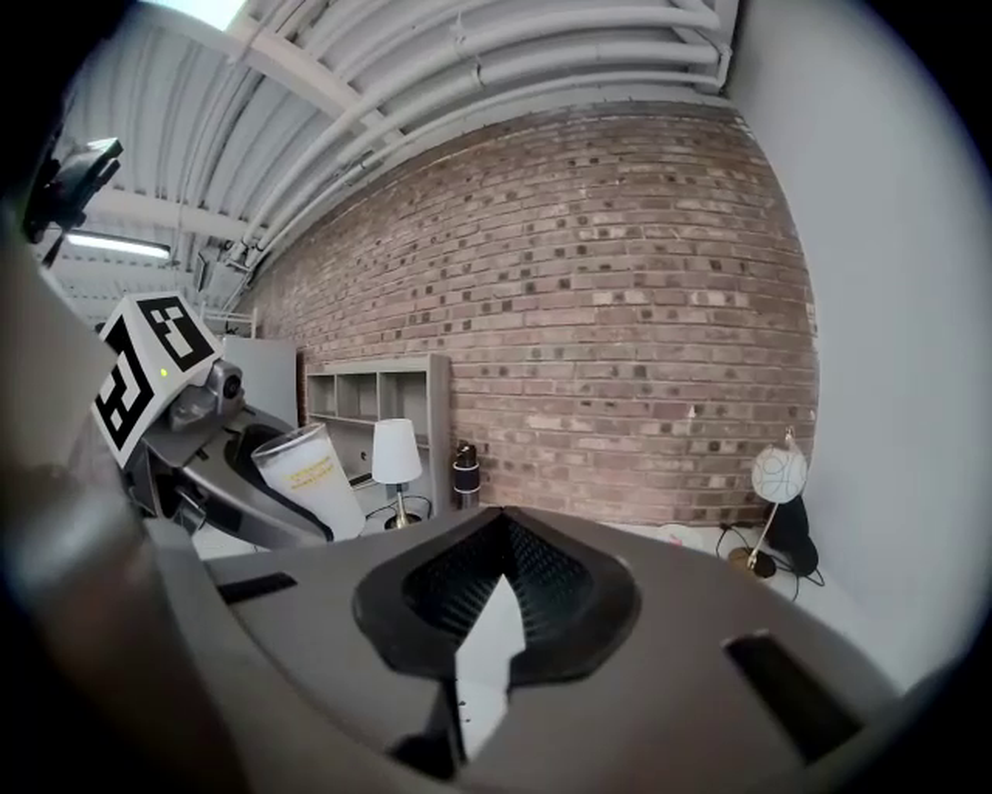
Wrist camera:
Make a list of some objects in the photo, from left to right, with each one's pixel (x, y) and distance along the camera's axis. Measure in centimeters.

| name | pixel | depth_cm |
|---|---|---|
| grey cubby shelf | [349, 399] | 102.7 |
| white table lamp | [396, 459] | 63.8 |

